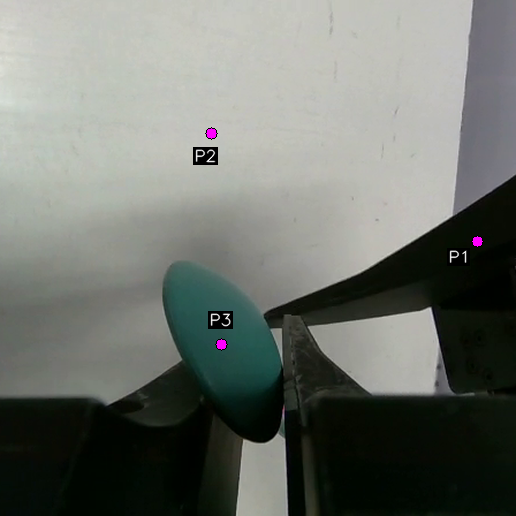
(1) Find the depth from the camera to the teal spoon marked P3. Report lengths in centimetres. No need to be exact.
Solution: 9
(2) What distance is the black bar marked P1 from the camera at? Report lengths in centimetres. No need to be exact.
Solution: 14
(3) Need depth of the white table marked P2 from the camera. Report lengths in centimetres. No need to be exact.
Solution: 30
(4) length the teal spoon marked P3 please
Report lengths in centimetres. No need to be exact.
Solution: 4
